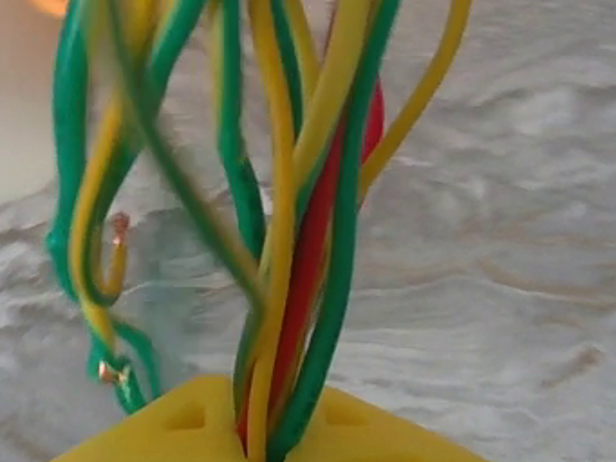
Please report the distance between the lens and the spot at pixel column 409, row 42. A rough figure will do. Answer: 11 in
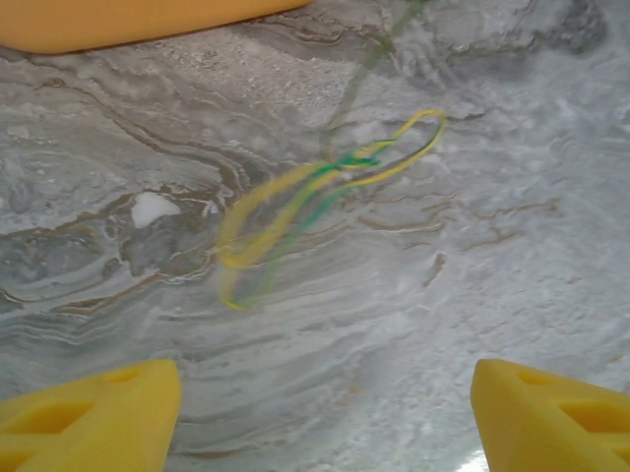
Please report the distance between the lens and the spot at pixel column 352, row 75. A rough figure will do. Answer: 10 in
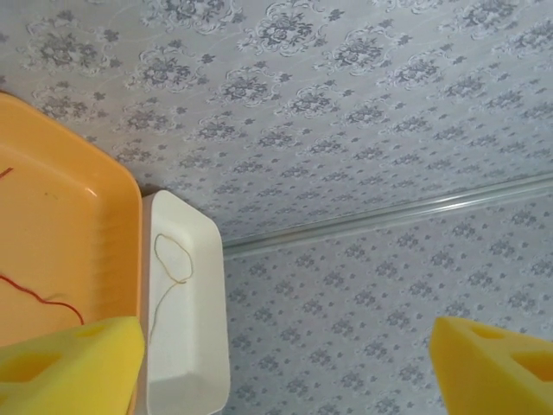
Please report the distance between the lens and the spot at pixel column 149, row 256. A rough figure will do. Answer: 20 in
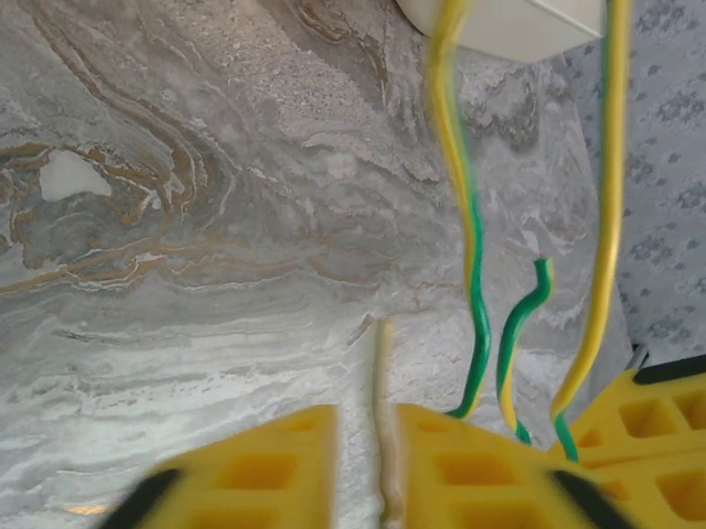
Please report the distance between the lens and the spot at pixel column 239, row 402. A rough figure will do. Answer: 7 in
